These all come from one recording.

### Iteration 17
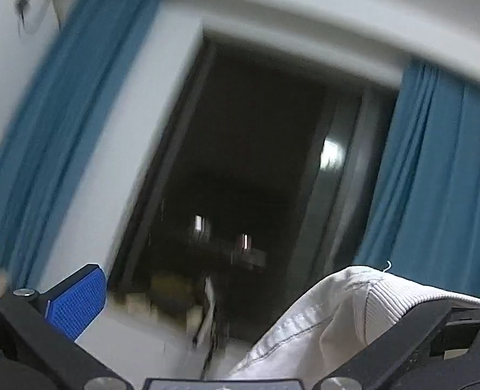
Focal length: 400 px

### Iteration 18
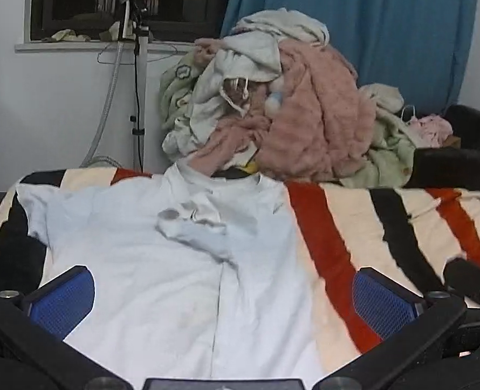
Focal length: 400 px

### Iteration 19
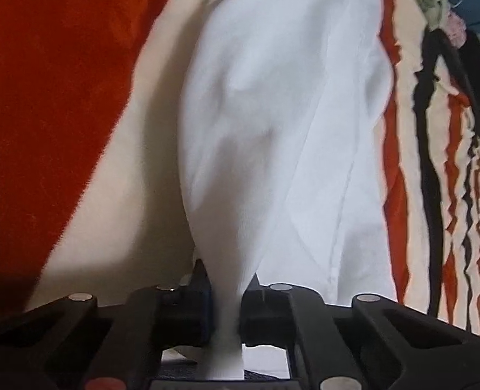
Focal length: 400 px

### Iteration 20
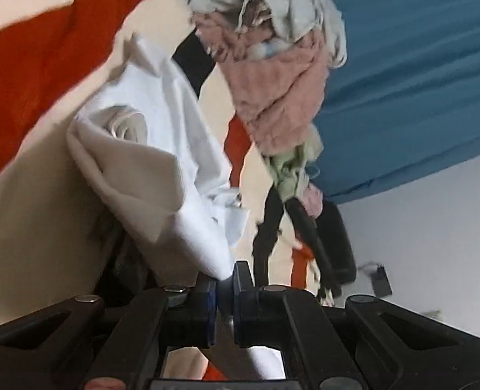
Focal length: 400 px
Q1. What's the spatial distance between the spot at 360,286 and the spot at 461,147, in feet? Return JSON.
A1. {"value_ft": 3.6}

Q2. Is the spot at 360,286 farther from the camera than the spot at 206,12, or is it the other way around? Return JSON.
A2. {"value": "spot at 360,286"}

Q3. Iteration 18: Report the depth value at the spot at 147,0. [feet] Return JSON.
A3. {"value_ft": 6.0}

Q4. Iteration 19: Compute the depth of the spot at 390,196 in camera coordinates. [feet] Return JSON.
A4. {"value_ft": 1.4}

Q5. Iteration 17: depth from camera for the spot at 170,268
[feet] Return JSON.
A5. {"value_ft": 6.1}

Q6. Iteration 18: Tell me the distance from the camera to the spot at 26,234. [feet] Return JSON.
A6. {"value_ft": 2.0}

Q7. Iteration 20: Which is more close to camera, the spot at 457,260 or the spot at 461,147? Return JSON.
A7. {"value": "spot at 457,260"}

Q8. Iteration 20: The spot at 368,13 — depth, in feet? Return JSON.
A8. {"value_ft": 5.7}

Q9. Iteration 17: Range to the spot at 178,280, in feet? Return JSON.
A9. {"value_ft": 6.1}

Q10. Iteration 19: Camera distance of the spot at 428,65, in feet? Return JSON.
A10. {"value_ft": 2.3}

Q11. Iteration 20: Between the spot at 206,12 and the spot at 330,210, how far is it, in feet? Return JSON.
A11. {"value_ft": 4.7}

